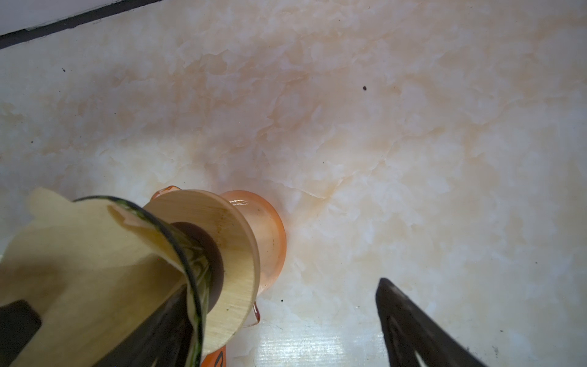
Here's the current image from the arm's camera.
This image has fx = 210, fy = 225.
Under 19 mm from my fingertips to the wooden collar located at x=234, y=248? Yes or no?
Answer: No
